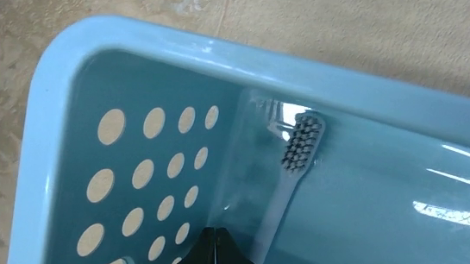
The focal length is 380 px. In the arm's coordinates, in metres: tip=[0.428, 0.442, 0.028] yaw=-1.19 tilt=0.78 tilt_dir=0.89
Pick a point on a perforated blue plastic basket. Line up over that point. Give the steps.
Perforated blue plastic basket: pixel (439, 191)
Going straight down, the gripper lands at: (223, 227)
Gap right in the picture ≈ 0.076 m
Gap up in the picture ≈ 0.021 m
Picture right, in the arm's axes = (cos(yaw), sin(yaw)) = (cos(-1.19), sin(-1.19)) = (0.372, -0.928)
Picture up, in the arm's axes = (-sin(yaw), cos(yaw)) = (0.928, 0.372)
Move = gap right × picture right + gap up × picture up = 0.076 × (0.372, -0.928) + 0.021 × (0.928, 0.372) = (0.048, -0.063) m
New position = tip + move = (0.428, 0.442) + (0.048, -0.063) = (0.476, 0.379) m
Distance to move = √(0.048² + (-0.063)²) = 0.079 m
Lined up to begin with (within 0.02 m)? 0.079 ≥ 0.02, so no
